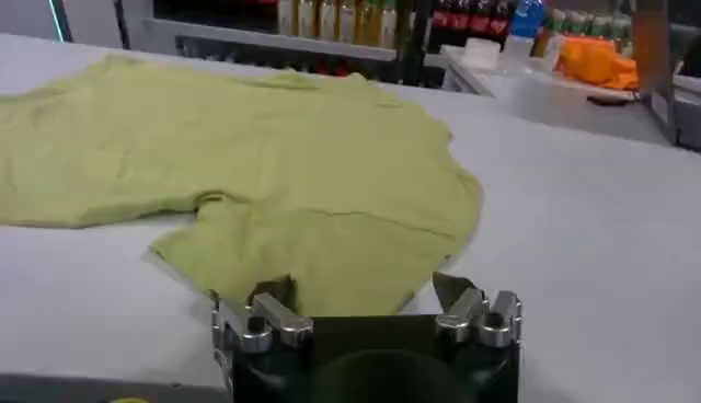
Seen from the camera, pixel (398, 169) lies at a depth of 383 mm.
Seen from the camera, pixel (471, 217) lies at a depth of 321 mm.
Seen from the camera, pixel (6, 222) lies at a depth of 247 mm.
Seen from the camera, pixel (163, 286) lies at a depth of 219 mm.
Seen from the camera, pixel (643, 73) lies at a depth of 758 mm.
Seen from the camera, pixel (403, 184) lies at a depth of 357 mm.
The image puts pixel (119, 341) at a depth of 186 mm.
